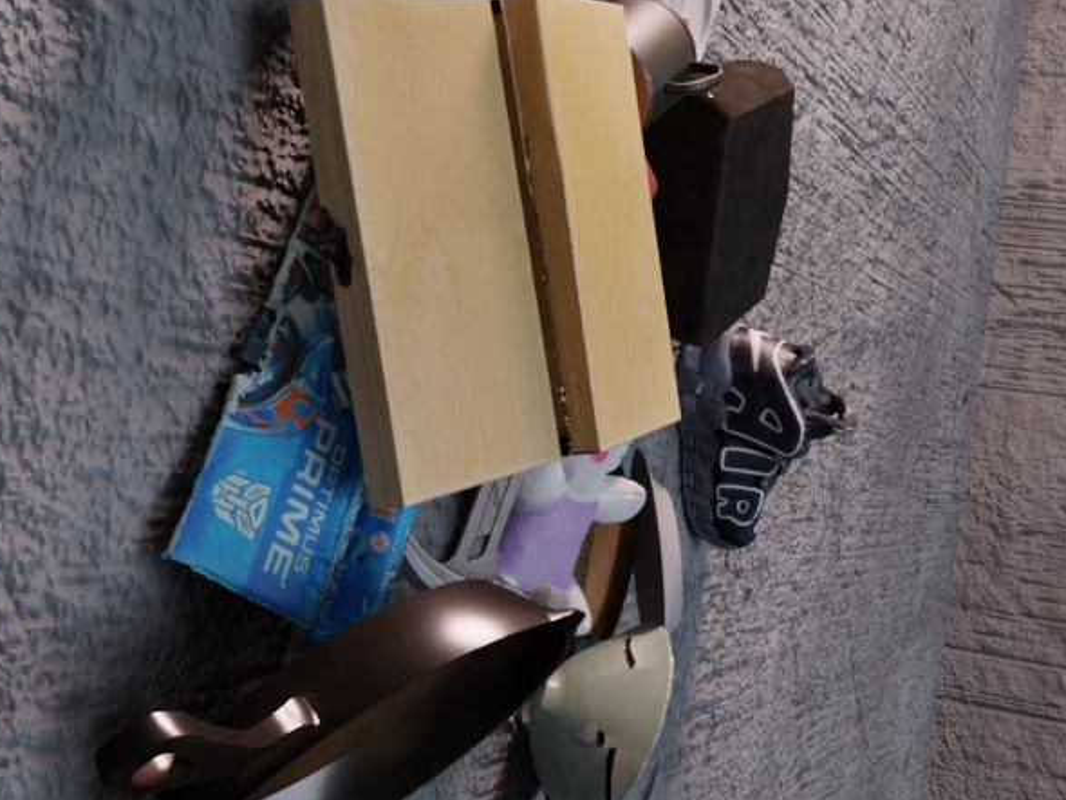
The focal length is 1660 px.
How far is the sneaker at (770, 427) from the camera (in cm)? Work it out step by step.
Edge pixels: (741, 325), (741, 548)
Physical span across the line of sight: about 19.7 cm
Span in the image = 548 - 325 = 223 px
Depth = focal length * physical span / span in the image = 1660 * 19.7 / 223 = 146.6 cm
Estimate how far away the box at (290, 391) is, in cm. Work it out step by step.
Edge pixels: (314, 197), (175, 562)
Physical span across the line of sight: about 20.3 cm
Span in the image = sqrt((314 - 175)^2 + (562 - 197)^2) = 391 px
Depth = focal length * physical span / span in the image = 1660 * 20.3 / 391 = 86.2 cm
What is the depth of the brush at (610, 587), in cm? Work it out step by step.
Edge pixels: (612, 523), (596, 638)
Physical span across the line of sight: about 8.8 cm
Span in the image = sqrt((612 - 596)^2 + (638 - 523)^2) = 116 px
Depth = focal length * physical span / span in the image = 1660 * 8.8 / 116 = 125.9 cm
